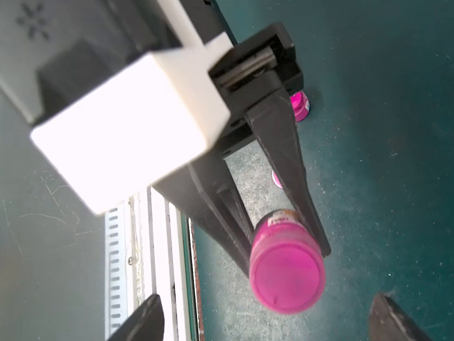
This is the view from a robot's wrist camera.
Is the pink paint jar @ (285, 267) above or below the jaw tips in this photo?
In the photo, the pink paint jar @ (285, 267) is above the jaw tips.
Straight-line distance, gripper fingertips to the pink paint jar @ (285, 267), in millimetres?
About 20 millimetres from the pink paint jar @ (285, 267).
